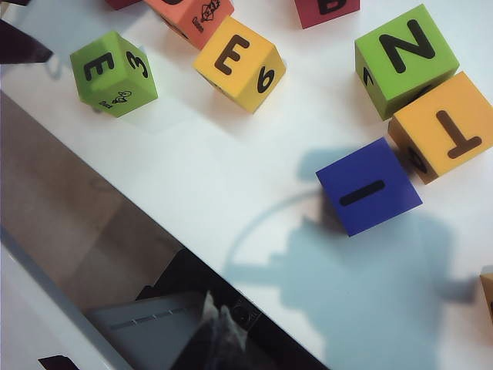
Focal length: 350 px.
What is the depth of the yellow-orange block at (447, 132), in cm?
22.3
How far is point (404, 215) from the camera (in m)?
0.273
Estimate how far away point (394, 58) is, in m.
0.240
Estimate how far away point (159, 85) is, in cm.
35.3
